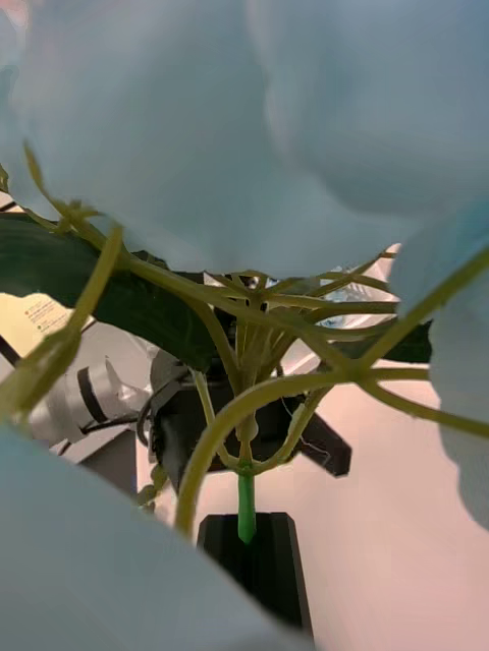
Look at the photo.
measured depth of the surface at x=472, y=603 (centimeters) = 31.2
the surface at x=307, y=498 to the surface at x=338, y=526 dist (centimeters) = 5.9
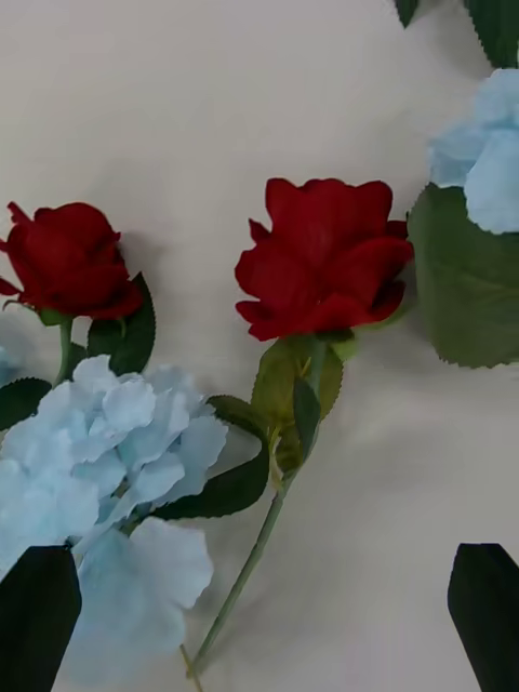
measured depth of the surface at x=38, y=102 (centimeters) = 31.9
the surface at x=30, y=313 to the surface at x=433, y=75 dist (centimeters) = 30.7
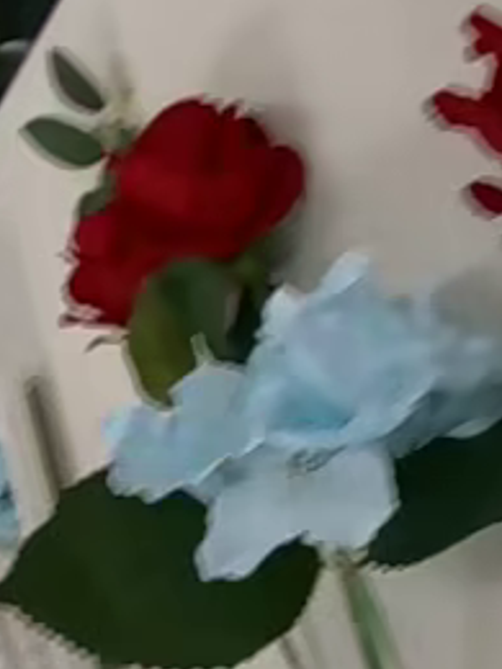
measured depth of the surface at x=209, y=533 (centimeters) = 31.9
the surface at x=269, y=567 to the surface at x=356, y=495 dist (centimeters) = 5.5
